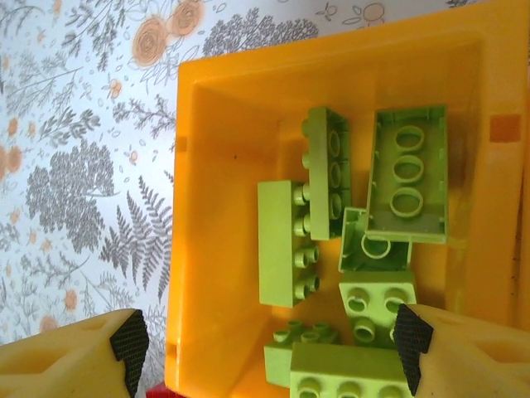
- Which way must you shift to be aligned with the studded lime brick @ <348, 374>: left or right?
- It's right for the studded lime brick @ <348, 374>.
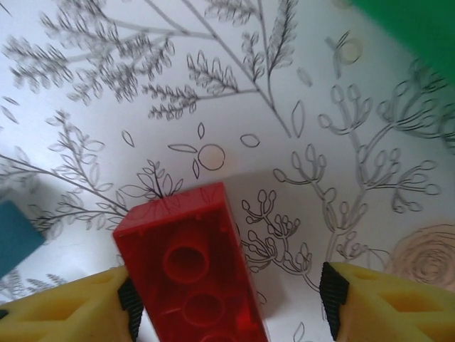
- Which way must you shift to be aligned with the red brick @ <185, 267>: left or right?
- It's left for the red brick @ <185, 267>.
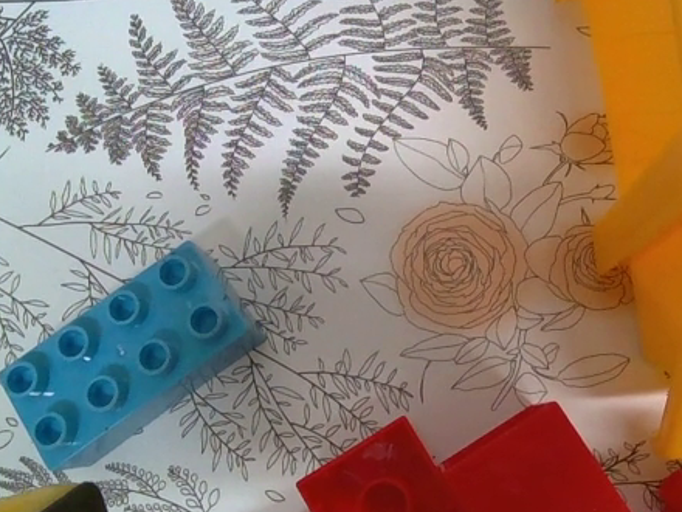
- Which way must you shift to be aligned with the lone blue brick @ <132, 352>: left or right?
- It's left for the lone blue brick @ <132, 352>.
